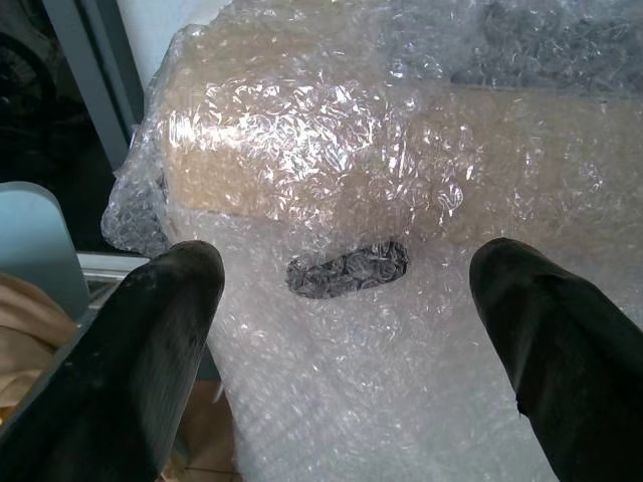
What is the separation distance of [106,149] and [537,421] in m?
0.86

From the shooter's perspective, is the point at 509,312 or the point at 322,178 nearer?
the point at 509,312

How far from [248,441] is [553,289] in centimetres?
27.1

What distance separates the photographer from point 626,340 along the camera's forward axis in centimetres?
6.1

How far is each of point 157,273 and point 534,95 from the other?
4.75 inches

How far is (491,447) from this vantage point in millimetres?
211

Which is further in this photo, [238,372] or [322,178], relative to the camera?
[238,372]

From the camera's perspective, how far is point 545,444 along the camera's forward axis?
0.07 meters

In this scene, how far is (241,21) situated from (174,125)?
0.05 meters

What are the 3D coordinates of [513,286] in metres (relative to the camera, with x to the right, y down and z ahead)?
(0.038, 0.009, 0.082)

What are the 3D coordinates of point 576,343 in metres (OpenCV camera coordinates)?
(0.039, 0.016, 0.064)

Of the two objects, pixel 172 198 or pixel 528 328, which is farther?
pixel 172 198

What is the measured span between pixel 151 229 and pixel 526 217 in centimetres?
16.0

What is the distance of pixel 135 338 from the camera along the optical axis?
6.1 cm

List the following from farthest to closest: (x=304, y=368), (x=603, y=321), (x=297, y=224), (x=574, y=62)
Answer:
(x=304, y=368) → (x=297, y=224) → (x=574, y=62) → (x=603, y=321)

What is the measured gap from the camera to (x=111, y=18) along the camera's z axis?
656mm

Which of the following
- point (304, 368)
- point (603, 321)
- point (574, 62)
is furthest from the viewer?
point (304, 368)

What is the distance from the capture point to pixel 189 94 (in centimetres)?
15.3

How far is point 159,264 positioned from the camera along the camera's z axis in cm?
8.1

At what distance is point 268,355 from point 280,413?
0.05 meters

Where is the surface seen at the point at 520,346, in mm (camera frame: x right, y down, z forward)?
(38, 21, 80)

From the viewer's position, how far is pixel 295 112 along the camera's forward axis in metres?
0.14

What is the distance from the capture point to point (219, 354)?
237 millimetres
